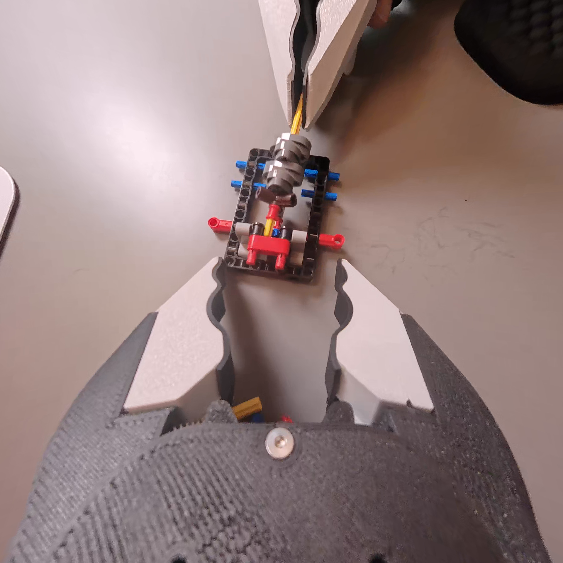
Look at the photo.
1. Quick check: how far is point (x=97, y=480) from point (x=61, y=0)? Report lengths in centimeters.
I get 35.7 cm.
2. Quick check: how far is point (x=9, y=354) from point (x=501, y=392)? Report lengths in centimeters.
I get 28.8 cm.
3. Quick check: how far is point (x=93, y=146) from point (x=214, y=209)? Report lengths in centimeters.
I get 10.2 cm.
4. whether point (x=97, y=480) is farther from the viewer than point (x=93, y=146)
no
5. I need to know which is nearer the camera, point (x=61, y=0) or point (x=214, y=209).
The nearer one is point (x=214, y=209).
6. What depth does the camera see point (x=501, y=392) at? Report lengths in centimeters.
That's 13.9 cm.
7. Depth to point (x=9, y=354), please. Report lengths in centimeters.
Approximately 13.7 cm.
